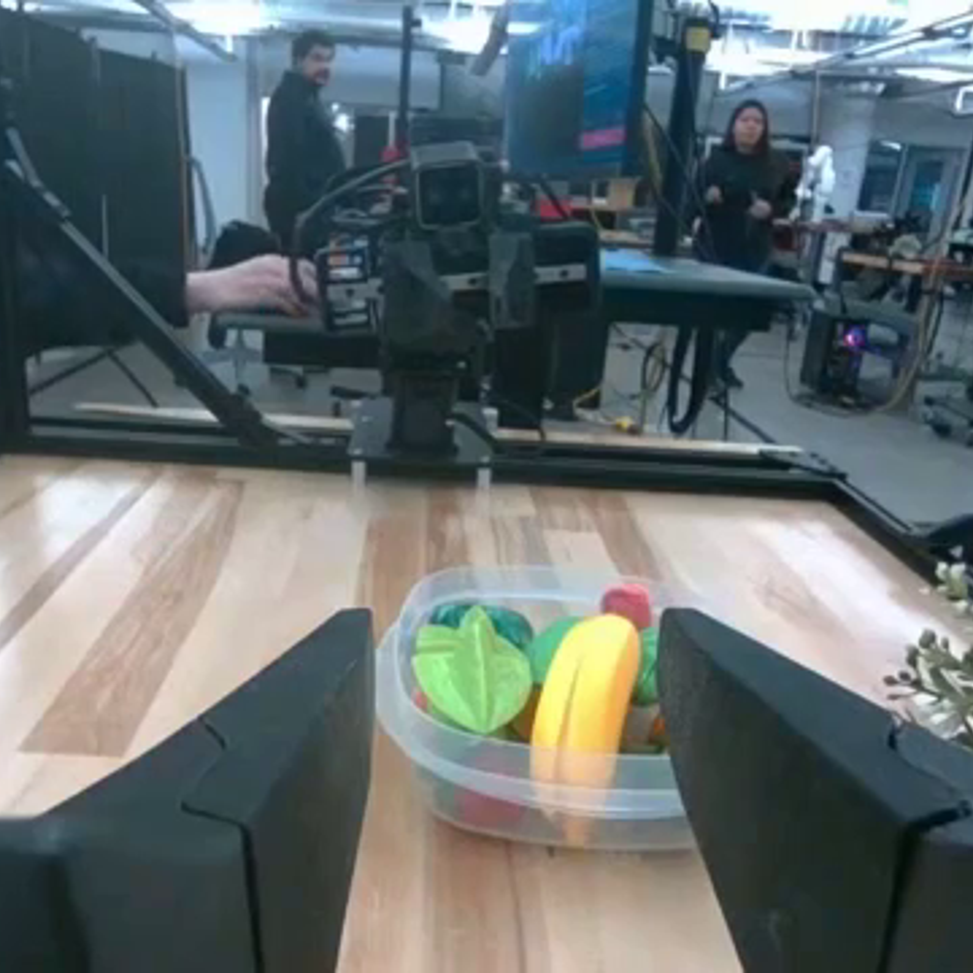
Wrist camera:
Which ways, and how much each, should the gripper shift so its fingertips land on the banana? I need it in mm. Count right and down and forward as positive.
[49, 132, 199]
